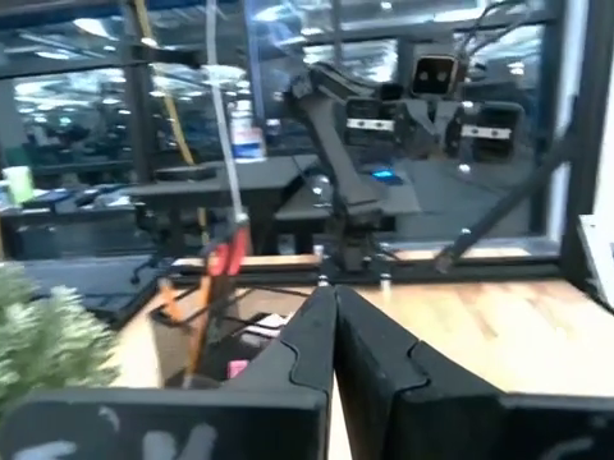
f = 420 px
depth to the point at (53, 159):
308 cm
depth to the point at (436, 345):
54 cm
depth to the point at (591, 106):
64 cm
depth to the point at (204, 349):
49 cm
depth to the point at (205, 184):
108 cm
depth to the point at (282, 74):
104 cm
